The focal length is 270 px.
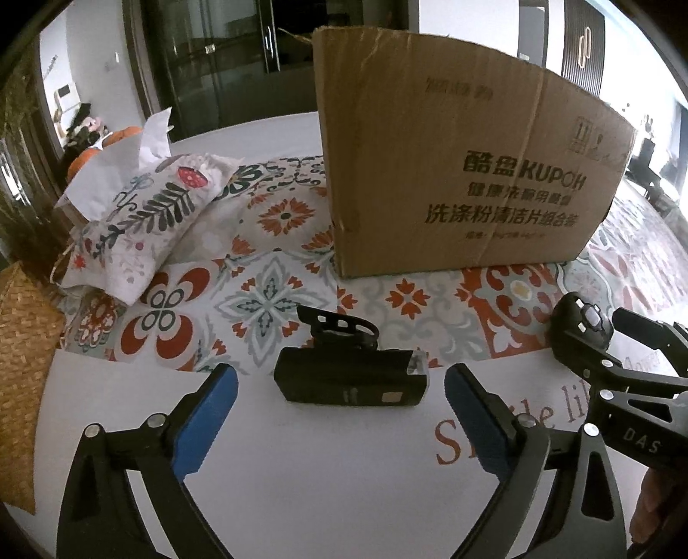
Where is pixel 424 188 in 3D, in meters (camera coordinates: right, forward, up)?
(0.043, 0.125, 0.054)

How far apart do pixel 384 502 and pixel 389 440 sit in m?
0.034

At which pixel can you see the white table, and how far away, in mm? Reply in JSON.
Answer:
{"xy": [300, 473], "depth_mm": 108}

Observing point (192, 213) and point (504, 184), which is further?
point (192, 213)

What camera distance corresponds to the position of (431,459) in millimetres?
108

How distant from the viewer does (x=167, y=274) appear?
200mm

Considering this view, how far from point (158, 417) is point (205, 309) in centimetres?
11.9

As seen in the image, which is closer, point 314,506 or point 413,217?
point 314,506

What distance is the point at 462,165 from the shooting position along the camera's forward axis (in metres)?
0.113

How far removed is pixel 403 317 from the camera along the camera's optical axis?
0.530 feet

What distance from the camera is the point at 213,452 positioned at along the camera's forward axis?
0.113 metres

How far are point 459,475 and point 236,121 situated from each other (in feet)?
2.504

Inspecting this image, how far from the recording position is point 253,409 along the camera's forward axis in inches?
5.11

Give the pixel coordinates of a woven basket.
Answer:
[22, 366]

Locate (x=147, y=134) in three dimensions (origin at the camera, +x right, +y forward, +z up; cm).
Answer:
(-19.1, 17.3, 15.6)

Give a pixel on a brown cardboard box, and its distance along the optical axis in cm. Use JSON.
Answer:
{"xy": [464, 171], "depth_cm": 11.6}

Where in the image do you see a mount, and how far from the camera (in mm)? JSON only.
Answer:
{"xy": [349, 371], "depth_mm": 114}

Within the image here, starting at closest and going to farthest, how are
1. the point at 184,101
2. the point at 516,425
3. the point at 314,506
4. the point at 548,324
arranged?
1. the point at 516,425
2. the point at 314,506
3. the point at 548,324
4. the point at 184,101

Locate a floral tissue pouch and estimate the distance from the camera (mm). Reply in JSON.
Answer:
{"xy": [142, 215], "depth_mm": 172}

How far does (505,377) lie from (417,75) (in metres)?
0.164

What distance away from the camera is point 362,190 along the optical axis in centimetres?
12.5

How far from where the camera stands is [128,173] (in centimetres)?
17.5
